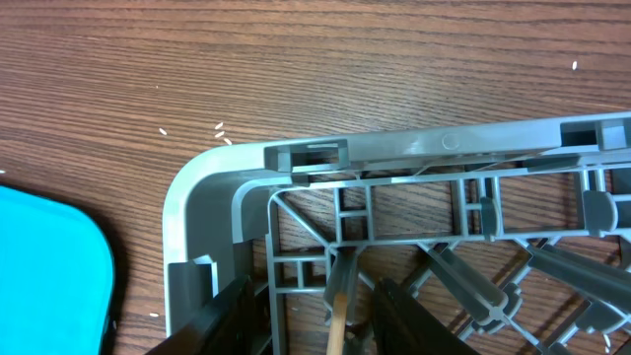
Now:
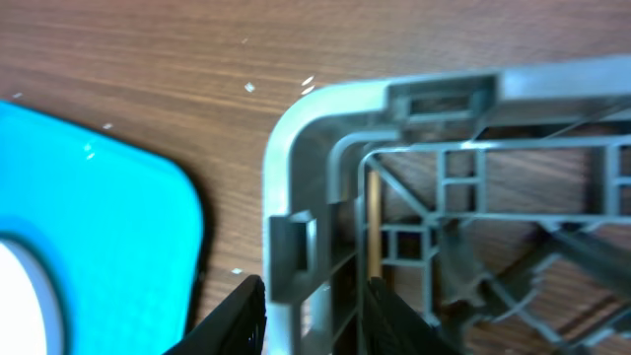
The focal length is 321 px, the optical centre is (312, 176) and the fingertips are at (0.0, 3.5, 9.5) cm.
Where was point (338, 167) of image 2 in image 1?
[241, 210]
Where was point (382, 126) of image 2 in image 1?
[275, 174]
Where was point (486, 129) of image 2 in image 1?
[364, 172]
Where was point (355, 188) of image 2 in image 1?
[264, 225]
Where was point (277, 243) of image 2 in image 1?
[180, 286]
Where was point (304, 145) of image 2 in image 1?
[199, 198]
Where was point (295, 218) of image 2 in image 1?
[198, 261]
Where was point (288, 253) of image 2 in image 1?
[193, 293]
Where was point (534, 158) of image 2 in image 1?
[413, 189]
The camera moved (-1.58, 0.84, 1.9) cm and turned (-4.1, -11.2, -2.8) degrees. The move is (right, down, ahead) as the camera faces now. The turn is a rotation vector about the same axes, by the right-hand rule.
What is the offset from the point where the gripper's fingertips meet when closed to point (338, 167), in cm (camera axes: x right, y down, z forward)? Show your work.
Same point in image 1: (241, 210)
Lens distortion: small
With the camera's turn undone = (241, 210) rotated by (4.1, 11.2, 2.8) degrees = (304, 184)
Shift in x = 304 - 338 = -34 px
Pixels from centre = 304 - 312 = -8 px
Depth = (focal length * move right - pixels from centre * move ahead) / shift = (321 * (-1.58) - (-8) * 1.9) / (-34) = (-507.18 - (-15.2)) / (-34) = -491.98 / (-34) = 14.5 cm
Right of the camera = (x - centre x) * depth / focal length = (338 - 312) * 14.5 / 321 = 1.2 cm
Down from the camera = (y - centre y) * depth / focal length = (167 - 176) * 14.5 / 321 = -0.4 cm
Offset = (right, down, depth) - fingertips = (1.2, -0.4, 14.5) - (0.0, 3.5, 9.5) = (1.2, -3.9, 5.0) cm
Between the fingers? no
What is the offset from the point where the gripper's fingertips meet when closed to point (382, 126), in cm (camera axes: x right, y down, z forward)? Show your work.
Same point in image 1: (275, 174)
Lens distortion: small
With the camera's turn undone = (275, 174) rotated by (4.1, 11.2, 2.8) degrees = (339, 151)
Shift in x = 339 - 382 = -43 px
Pixels from centre = 339 - 312 = 27 px
Depth = (focal length * move right - pixels from centre * move ahead) / shift = (321 * (-1.58) - 27 * 1.9) / (-43) = (-507.18 - 51.3) / (-43) = -558.48 / (-43) = 13.0 cm
Right of the camera = (x - centre x) * depth / focal length = (382 - 312) * 13.0 / 321 = 2.8 cm
Down from the camera = (y - centre y) * depth / focal length = (126 - 176) * 13.0 / 321 = -2.0 cm
Offset = (right, down, depth) - fingertips = (2.8, -2.0, 13.0) - (0.0, 3.5, 9.5) = (2.8, -5.5, 3.5) cm
Between the fingers? no
